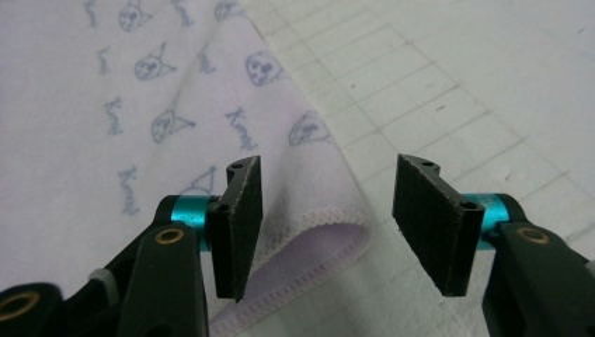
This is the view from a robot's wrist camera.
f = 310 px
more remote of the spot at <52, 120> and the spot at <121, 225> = spot at <52, 120>
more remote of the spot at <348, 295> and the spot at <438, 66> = spot at <438, 66>
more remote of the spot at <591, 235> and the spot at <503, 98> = spot at <503, 98>
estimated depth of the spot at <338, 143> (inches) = 5.6
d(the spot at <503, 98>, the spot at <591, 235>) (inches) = 2.6
